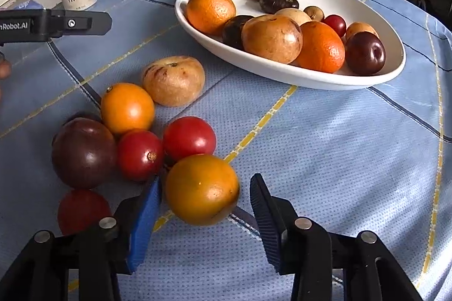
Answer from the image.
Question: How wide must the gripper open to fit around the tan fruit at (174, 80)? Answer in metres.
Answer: 0.046 metres

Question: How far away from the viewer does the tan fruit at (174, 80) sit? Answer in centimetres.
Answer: 15.0 centimetres

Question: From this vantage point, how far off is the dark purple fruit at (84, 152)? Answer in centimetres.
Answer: 10.3 centimetres

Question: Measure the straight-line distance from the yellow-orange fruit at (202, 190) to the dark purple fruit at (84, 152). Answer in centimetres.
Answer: 6.1 centimetres

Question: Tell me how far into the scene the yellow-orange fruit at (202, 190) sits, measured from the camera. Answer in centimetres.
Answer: 10.1 centimetres

